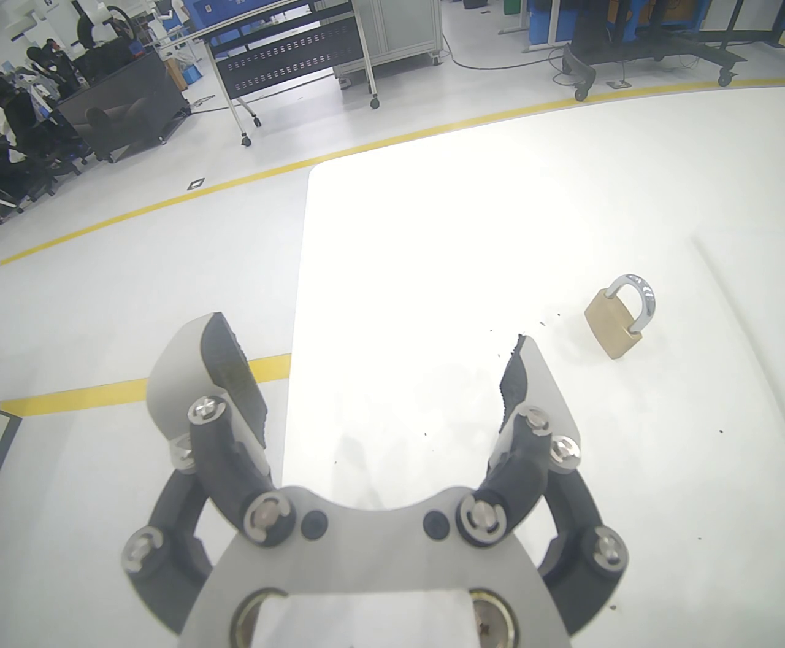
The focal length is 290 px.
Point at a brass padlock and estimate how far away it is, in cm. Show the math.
Location: (609, 318)
Opposite edges: (603, 289), (642, 336)
Size in pixels = √((642 − 603)² + (336 − 289)²) = 61 px
Physical size ≈ 4.5 cm
Distance from the camera = focal length × physical size ÷ size in pixels = 290 × 4.5 ÷ 61 = 21.4 cm
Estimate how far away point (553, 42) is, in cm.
218.5
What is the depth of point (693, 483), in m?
0.166
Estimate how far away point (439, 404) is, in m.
0.223
